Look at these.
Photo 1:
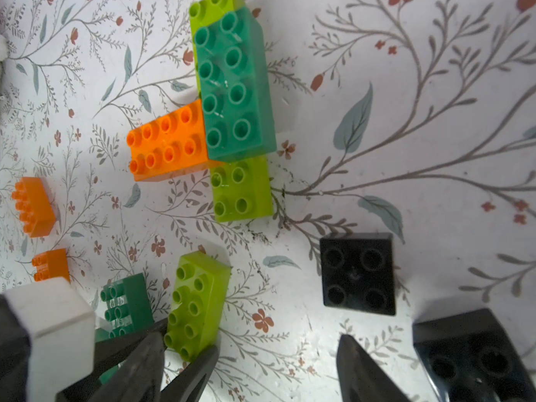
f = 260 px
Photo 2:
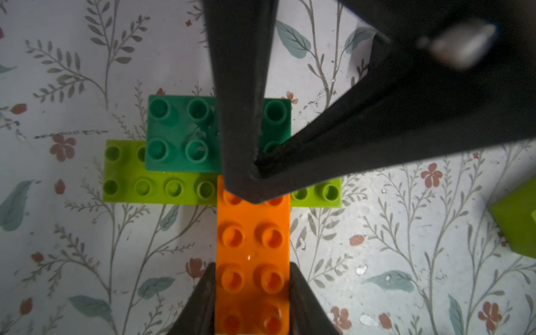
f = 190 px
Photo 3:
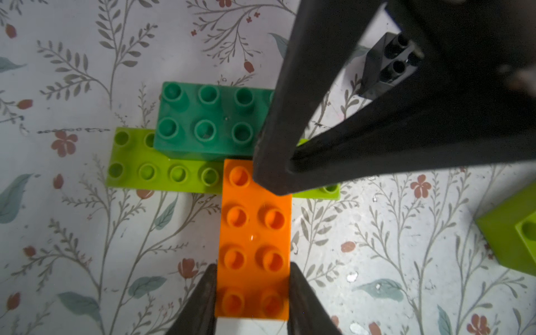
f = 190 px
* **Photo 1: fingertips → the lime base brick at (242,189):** 8 centimetres
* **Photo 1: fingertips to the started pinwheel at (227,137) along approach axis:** 7 centimetres
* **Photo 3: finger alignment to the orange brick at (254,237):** 0 centimetres to the left / 2 centimetres up
